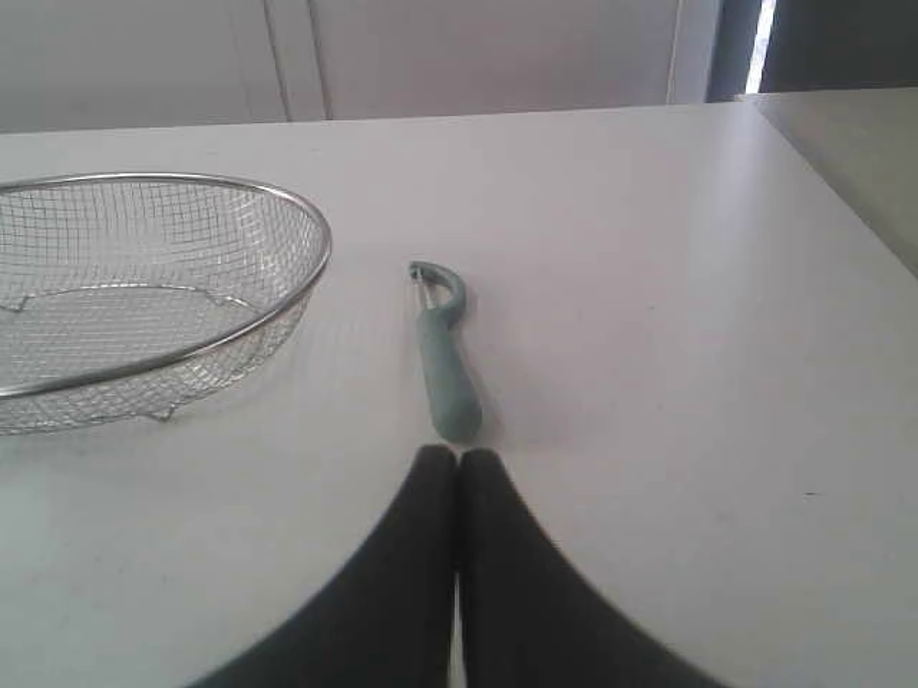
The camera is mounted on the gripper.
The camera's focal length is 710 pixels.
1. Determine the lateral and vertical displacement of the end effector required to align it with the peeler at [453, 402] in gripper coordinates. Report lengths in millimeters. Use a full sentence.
Aligning the claw with the peeler at [453, 402] in the gripper frame takes 1 millimeter left and 86 millimeters down.
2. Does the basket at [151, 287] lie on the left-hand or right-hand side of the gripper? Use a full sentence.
The basket at [151, 287] is positioned to the gripper's left.
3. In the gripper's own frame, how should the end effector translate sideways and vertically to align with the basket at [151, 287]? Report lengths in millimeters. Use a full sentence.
In the tool frame, pointing the fingers straight at the basket at [151, 287] calls for a shift of 204 millimeters left and 78 millimeters down.
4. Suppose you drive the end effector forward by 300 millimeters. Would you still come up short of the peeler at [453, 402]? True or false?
False.
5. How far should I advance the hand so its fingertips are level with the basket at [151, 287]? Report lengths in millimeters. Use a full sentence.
The forward distance from the fingertips along the gripper's axis to the basket at [151, 287] is 357 millimeters.
